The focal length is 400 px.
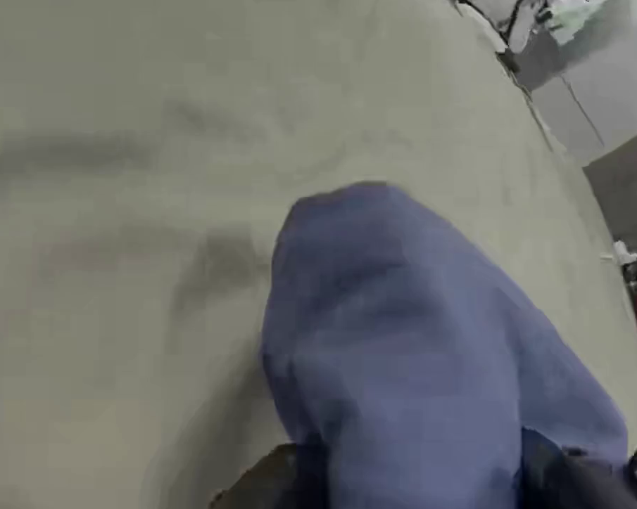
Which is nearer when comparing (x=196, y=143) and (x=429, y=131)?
(x=196, y=143)

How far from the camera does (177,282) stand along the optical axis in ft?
0.381

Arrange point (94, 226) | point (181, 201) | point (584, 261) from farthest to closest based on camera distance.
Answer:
point (584, 261)
point (181, 201)
point (94, 226)

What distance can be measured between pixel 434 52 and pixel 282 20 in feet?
0.914

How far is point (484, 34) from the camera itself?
2.362 meters

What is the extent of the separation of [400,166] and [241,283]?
0.146 metres

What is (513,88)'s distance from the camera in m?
0.763

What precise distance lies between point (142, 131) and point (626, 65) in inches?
134.88

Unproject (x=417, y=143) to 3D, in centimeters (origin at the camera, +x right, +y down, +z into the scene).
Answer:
(6.7, -8.0, 27.0)

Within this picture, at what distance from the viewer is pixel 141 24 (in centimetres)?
14.5

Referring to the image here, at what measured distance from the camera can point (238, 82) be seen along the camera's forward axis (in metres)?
0.172

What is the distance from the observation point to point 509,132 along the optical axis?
507 mm

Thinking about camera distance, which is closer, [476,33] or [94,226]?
[94,226]

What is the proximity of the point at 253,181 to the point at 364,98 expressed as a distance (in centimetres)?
12.8

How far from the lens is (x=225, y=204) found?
0.141 metres

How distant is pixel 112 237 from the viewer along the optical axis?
0.108 meters

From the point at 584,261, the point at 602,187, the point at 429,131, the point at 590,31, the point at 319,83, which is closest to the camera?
the point at 319,83

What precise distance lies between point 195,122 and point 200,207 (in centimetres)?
3.7

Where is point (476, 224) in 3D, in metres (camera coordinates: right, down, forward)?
(0.116, -0.023, 0.278)

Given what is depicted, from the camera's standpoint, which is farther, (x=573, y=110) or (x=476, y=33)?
(x=573, y=110)

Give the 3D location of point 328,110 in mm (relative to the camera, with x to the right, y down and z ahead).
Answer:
(3, -79, 212)

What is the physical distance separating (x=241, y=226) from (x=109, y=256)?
5.0 cm

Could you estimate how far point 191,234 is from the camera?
0.415 ft
